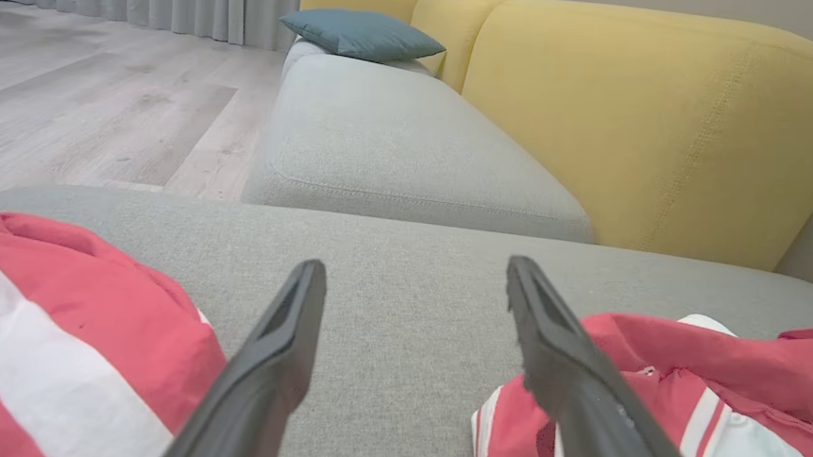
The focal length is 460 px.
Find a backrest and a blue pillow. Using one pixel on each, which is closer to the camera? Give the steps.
Backrest: pixel (683, 114), depth ~ 67.3 cm
Blue pillow: pixel (368, 36), depth ~ 162.9 cm
Depths: 67.3 < 162.9
Closer to the camera: backrest
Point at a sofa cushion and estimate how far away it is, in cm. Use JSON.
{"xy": [381, 149], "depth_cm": 73.4}
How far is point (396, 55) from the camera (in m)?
1.707
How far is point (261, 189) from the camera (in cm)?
65.1
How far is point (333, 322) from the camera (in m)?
0.311
